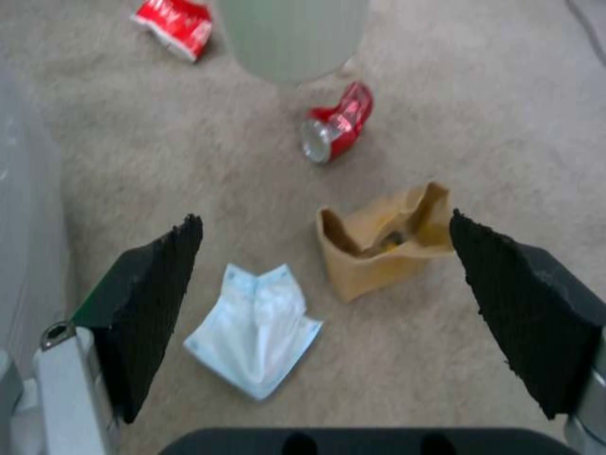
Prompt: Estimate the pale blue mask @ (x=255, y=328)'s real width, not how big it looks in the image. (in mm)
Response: 101 millimeters

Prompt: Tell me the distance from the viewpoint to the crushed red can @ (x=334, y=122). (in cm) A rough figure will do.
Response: 46 centimeters

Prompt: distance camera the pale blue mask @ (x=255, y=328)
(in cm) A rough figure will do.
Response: 30 centimeters

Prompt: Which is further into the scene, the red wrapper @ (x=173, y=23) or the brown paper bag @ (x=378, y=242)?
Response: The red wrapper

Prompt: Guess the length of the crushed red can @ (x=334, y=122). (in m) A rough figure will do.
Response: 0.13 meters

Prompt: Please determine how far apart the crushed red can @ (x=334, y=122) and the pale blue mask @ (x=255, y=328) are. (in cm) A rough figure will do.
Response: 26 centimeters

